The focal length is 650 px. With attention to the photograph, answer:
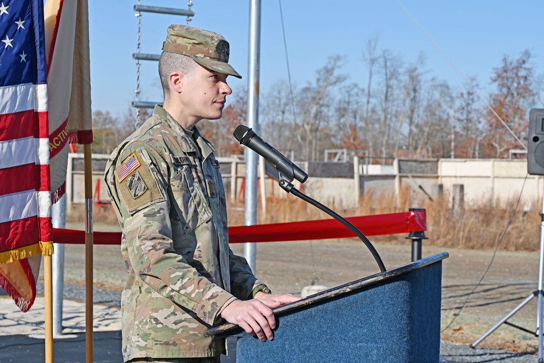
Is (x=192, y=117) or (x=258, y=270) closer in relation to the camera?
(x=192, y=117)

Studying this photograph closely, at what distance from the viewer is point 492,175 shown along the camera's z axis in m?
27.5

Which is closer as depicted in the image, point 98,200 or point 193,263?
point 193,263

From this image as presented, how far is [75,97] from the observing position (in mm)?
3865

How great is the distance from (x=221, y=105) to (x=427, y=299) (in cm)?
99

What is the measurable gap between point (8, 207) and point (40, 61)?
75 cm

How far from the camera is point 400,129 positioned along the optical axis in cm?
5762

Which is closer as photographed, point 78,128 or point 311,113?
point 78,128

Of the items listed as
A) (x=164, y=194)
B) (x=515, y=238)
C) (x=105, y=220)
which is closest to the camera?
(x=164, y=194)

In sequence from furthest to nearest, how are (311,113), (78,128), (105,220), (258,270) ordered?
(311,113)
(105,220)
(258,270)
(78,128)

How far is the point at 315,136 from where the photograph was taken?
55.3 metres

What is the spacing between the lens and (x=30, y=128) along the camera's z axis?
3.29m

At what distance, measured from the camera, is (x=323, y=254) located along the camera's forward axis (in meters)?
17.4

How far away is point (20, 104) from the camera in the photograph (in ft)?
10.6

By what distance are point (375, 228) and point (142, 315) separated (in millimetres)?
3645

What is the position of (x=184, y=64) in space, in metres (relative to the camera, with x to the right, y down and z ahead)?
(-0.30, -0.41, 2.27)

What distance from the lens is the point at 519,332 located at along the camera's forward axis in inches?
300

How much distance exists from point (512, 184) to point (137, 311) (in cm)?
2637

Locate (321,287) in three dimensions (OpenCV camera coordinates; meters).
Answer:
(0.56, 1.19, 7.36)

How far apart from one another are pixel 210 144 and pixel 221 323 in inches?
28.8

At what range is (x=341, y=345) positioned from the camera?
1654mm

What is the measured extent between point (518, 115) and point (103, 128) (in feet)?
101

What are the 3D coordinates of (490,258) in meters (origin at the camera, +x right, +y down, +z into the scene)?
(5.39, 1.90, 16.12)
